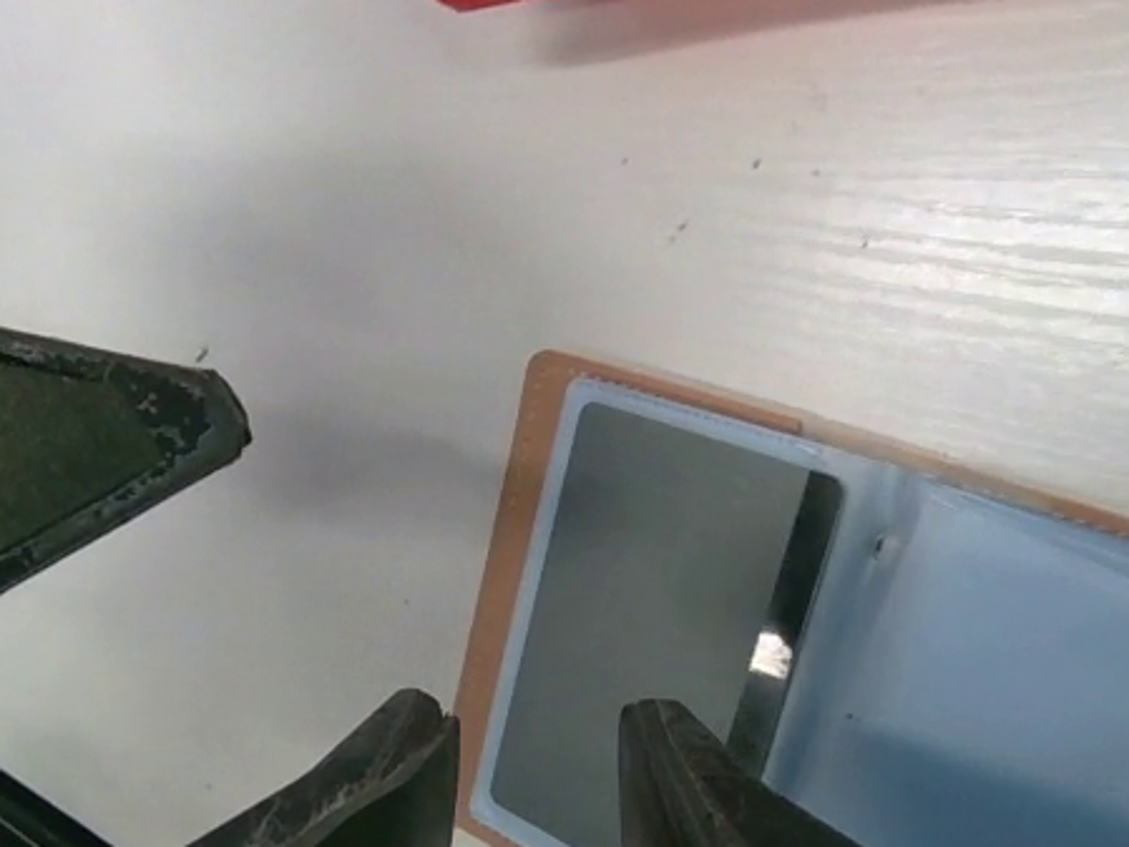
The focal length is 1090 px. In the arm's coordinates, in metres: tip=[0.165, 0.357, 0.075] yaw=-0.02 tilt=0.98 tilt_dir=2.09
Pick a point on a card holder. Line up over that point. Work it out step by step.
Card holder: pixel (1105, 702)
Spot straight below the gripper: (744, 666)
Offset right in the picture ~ 0.060 m
Offset up in the picture ~ 0.000 m
Picture right, in the arm's axes = (cos(yaw), sin(yaw)) = (cos(-0.02), sin(-0.02)) = (1.000, -0.020)
Picture up, in the arm's axes = (-sin(yaw), cos(yaw)) = (0.020, 1.000)
Move = offset right * picture right + offset up * picture up = 0.060 * (1.000, -0.020) + 0.000 * (0.020, 1.000) = (0.060, -0.001) m
New position = tip + move = (0.165, 0.357) + (0.060, -0.001) = (0.225, 0.356) m
Distance to move = sqrt(0.060**2 + (-0.001)**2) = 0.060 m
Lined up before the move (within 0.02 m)? 0.060 >= 0.02, so no
